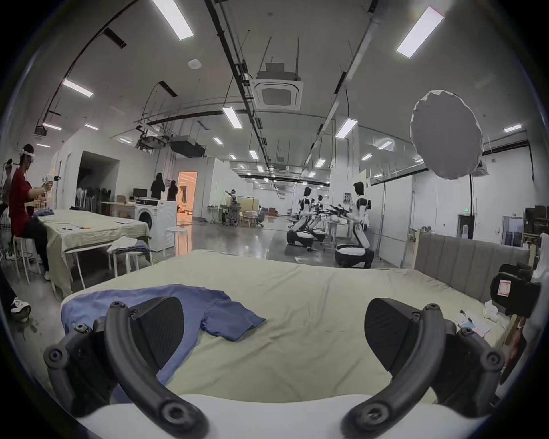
**Question:** Is pixel (295, 82) located more distant from the camera compared to pixel (298, 269)? True or false?
**Answer:** true

**Question:** Pixel (208, 131) nearer to the lens than pixel (342, 201)? True or false?
**Answer:** false

**Question:** Looking at this photo, what's the depth of pixel (338, 263) (feet)? Just the number.
**Answer:** 9.2

**Question:** Looking at this photo, what's the depth of pixel (294, 243) (feet)? Just the number.
**Answer:** 13.8

**Question:** What's the distance to pixel (404, 200) from the camera position (feet)? Just the number.
**Answer:** 8.0

**Question:** Q: distance between pixel (342, 201) and pixel (338, 263) (feet)? Just the number.
**Answer:** 12.9

